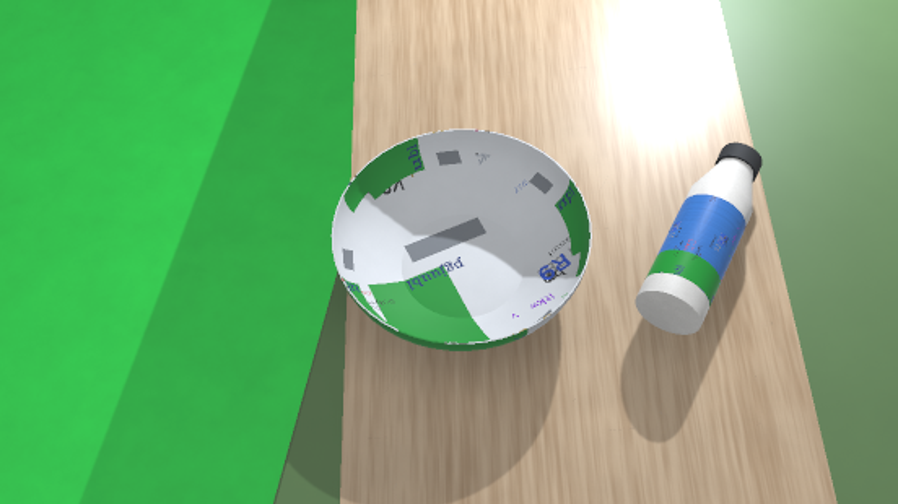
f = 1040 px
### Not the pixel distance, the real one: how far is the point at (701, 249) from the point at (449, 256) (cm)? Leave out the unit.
17.0

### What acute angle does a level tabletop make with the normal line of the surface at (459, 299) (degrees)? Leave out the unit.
90

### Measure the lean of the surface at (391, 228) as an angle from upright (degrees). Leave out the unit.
62

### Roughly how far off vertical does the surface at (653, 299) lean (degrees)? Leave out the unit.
1

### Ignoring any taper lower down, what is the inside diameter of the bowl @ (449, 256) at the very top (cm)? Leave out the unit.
16.7

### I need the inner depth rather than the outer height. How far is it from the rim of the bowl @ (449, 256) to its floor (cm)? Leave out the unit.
4.3

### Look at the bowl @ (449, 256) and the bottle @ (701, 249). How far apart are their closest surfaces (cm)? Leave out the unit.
3.8

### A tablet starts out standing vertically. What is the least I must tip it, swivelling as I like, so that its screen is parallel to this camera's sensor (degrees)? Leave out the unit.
57

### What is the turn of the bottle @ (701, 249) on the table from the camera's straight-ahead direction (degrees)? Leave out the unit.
30

